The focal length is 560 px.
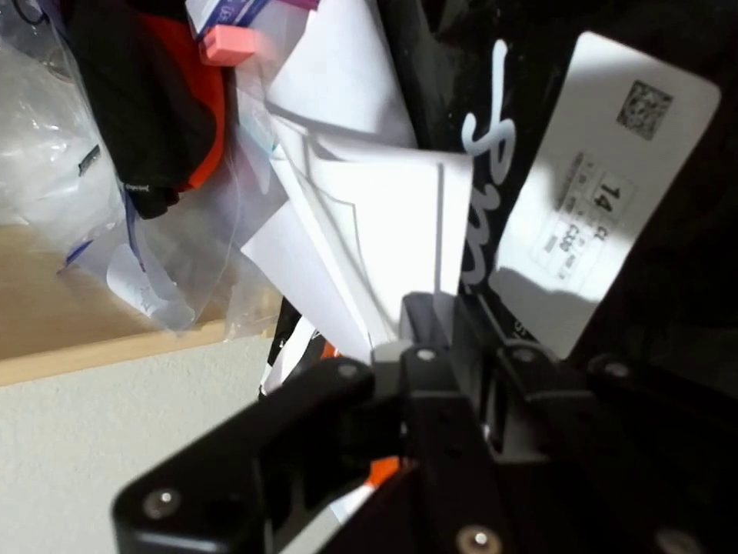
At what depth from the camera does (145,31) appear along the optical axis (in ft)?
1.114

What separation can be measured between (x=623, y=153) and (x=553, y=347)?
0.072 meters

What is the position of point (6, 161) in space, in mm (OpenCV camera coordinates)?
(-317, -100, 479)

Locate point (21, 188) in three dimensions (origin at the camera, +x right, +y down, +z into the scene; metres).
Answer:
(-0.322, -0.082, 0.508)

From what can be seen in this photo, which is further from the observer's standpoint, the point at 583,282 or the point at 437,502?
the point at 583,282

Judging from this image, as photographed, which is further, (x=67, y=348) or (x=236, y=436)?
(x=67, y=348)

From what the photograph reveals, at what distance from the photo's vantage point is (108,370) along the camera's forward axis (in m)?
0.649

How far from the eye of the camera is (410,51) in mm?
242

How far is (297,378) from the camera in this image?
0.386 feet

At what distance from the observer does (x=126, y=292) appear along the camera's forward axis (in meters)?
0.413

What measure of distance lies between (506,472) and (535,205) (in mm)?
125

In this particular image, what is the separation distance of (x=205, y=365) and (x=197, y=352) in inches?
0.90

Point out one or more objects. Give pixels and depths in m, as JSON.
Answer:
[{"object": "black bag", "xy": [708, 223], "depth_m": 0.154}, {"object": "white papers", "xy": [394, 219], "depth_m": 0.177}]

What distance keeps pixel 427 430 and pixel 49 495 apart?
736mm

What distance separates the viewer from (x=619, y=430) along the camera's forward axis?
9.7 centimetres

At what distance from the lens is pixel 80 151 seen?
0.508 metres

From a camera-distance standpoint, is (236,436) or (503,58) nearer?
(236,436)

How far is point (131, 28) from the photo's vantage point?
0.331 meters
